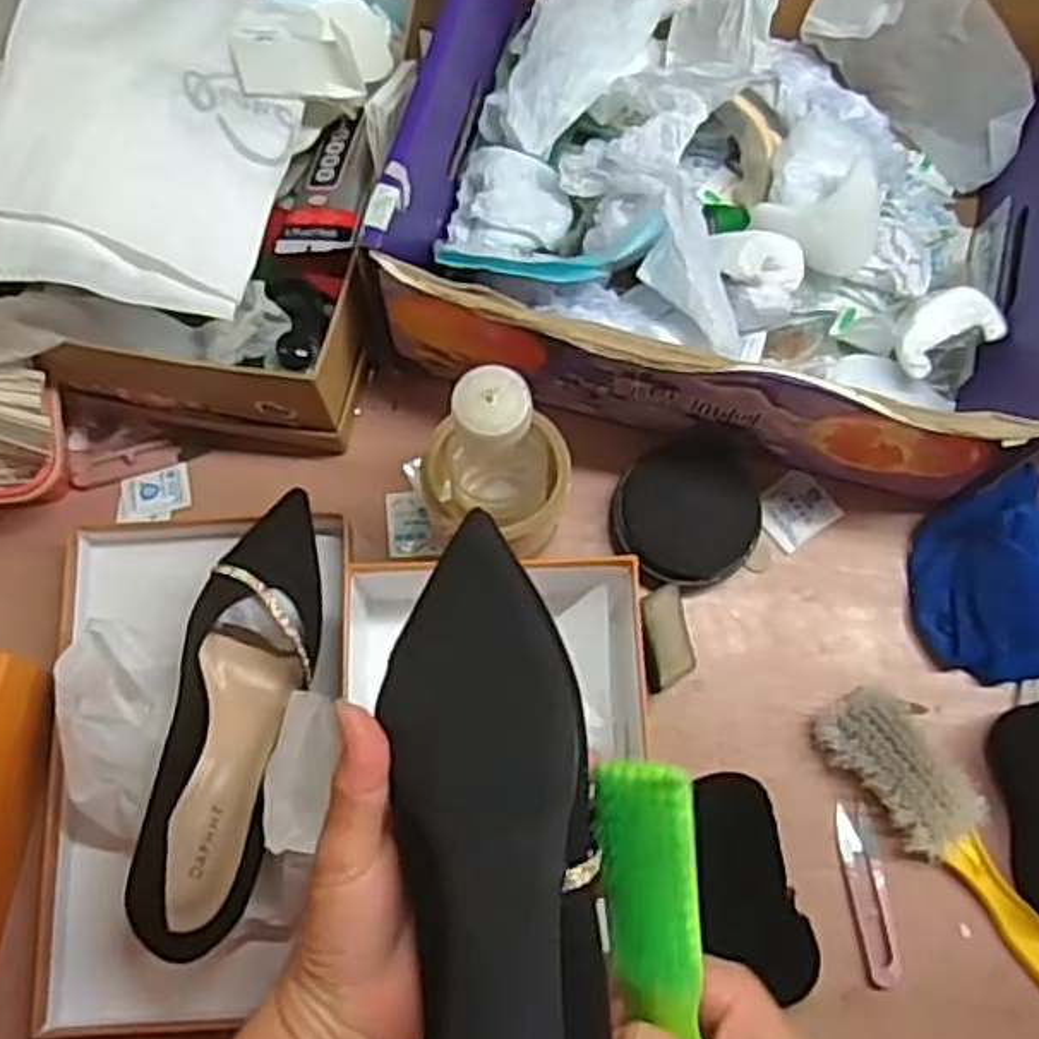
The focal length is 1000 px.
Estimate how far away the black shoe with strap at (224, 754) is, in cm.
57.6
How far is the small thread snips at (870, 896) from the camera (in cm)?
59.6
